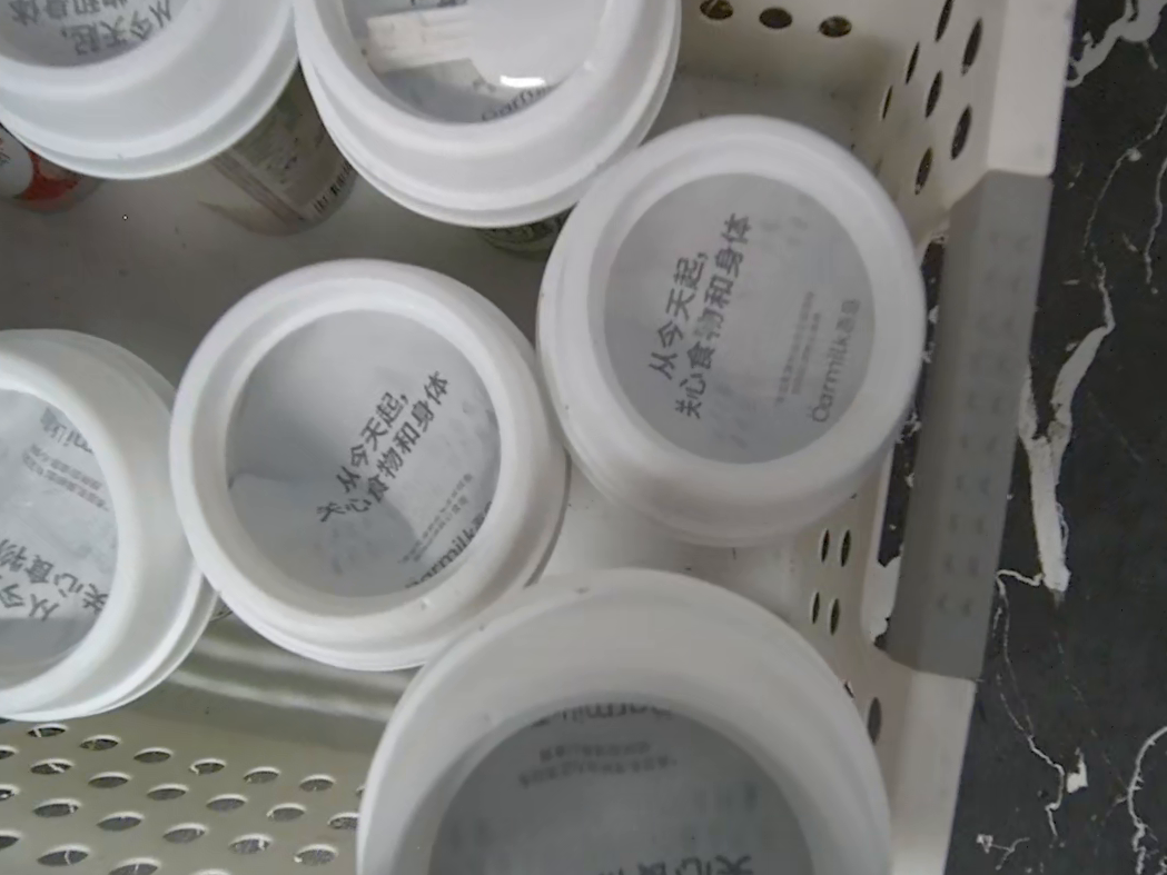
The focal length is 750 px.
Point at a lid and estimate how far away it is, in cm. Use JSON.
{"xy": [733, 280], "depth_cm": 13.6}
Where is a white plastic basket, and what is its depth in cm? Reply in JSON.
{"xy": [155, 826], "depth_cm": 17.1}
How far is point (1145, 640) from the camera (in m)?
0.206
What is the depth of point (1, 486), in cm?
14.5
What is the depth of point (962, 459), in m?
0.126
